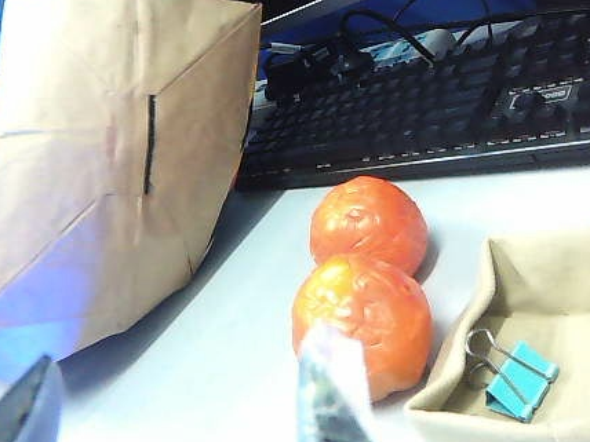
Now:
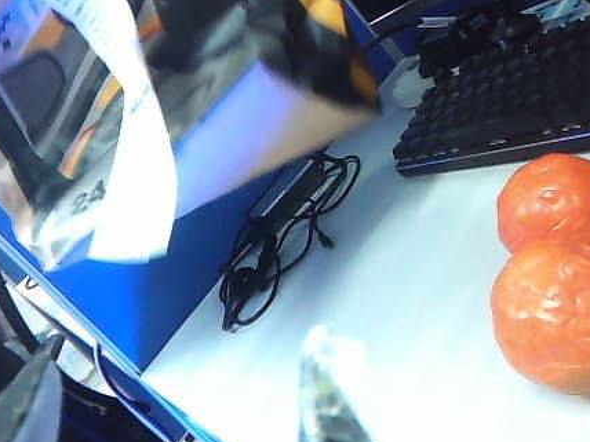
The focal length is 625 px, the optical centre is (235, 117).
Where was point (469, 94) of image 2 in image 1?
[305, 119]
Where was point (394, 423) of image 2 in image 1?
[193, 431]
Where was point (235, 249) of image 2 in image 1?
hidden
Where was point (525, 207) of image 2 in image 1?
[334, 223]
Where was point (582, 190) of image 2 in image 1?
[384, 211]
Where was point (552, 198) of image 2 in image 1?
[357, 217]
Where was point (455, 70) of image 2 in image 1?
[296, 96]
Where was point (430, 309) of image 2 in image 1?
[243, 319]
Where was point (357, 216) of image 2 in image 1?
hidden
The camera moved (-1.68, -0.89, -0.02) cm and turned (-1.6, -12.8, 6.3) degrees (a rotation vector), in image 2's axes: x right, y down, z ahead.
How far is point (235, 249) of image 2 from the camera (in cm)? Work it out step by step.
Same point in image 1: hidden, so can't triangulate
Depth ≈ 80.2 cm
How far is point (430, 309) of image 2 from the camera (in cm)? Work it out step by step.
Same point in image 1: (243, 319)
Lens distortion: small
Without the rotation = (243, 319) rotated by (1.6, 12.8, -6.3) degrees = (407, 296)
Disparity in x = 407 − 430 = -23 px
Pixels from centre = 407 − 235 = 172 px
Depth = (focal length × move right − pixels from centre × move ahead) / disparity = (625 × (-1.68) − 172 × (-0.02)) / (-23) = (-1050 − (-3.44)) / (-23) = -1046.56 / (-23) = 45.5 cm
